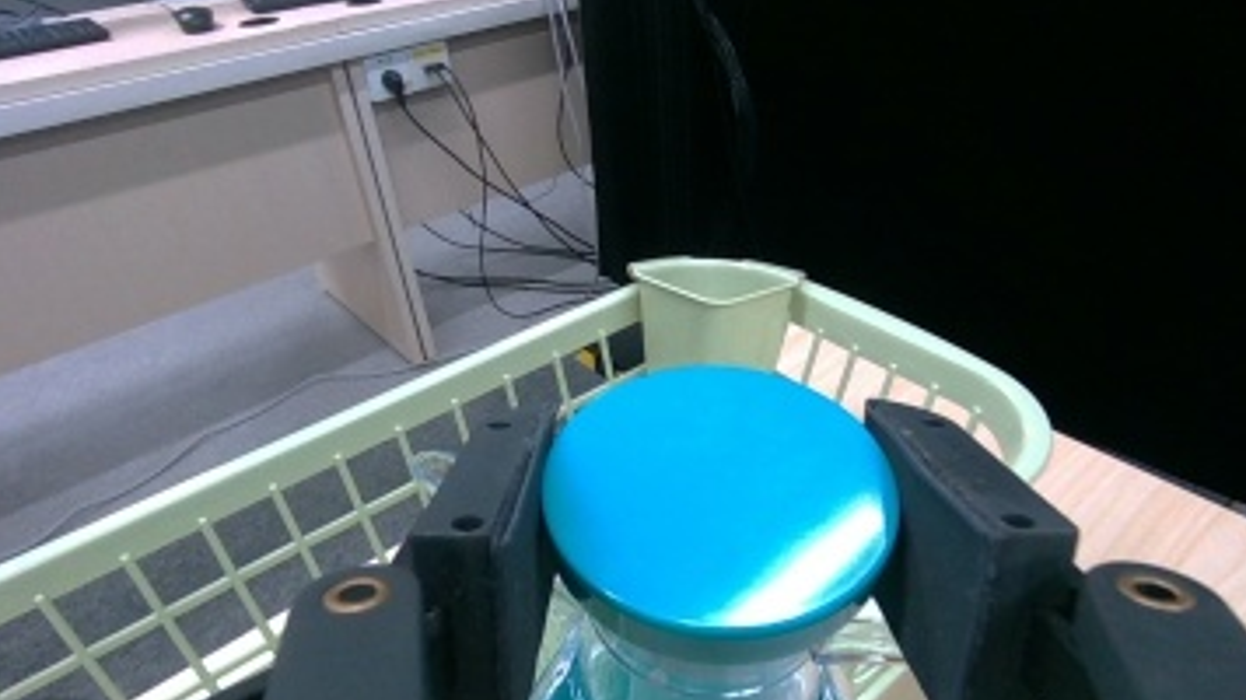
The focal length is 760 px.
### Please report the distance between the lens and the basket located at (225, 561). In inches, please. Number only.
12.9

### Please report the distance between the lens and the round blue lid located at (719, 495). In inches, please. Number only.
3.2

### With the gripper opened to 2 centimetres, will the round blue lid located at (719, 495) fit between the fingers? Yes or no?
No.

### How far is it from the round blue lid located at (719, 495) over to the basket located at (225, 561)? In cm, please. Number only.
31.7

